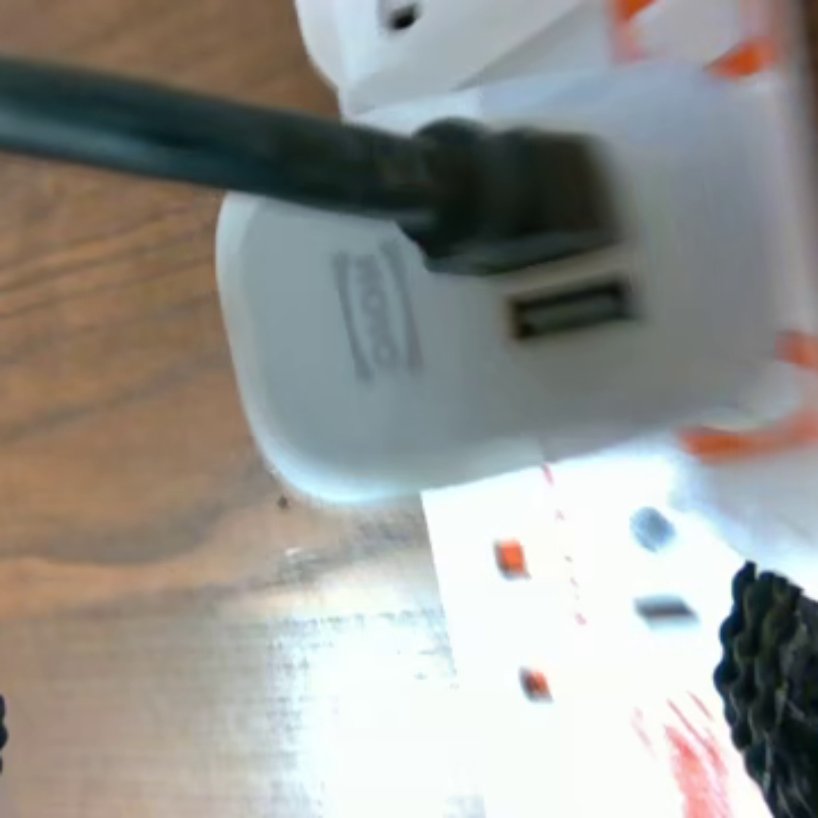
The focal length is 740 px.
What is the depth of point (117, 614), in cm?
18.4
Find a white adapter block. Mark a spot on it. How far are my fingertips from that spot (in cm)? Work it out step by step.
Where the fingertips would meet: at (330, 676), depth: about 9.5 cm
White adapter block: at (407, 401), depth: about 9.1 cm
Forward = object depth - fingertip depth = 9.1 - 9.5 = -0.4 cm
Right of the fingertips: about 1.0 cm
Down from the fingertips: about -3.5 cm
Total distance = sqrt(forward^2 + right^2 + down^2) = sqrt((-0.4)^2 + 1.0^2 + (-3.5)^2) = 3.7 cm
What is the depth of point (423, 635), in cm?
15.9
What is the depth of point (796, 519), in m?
0.112
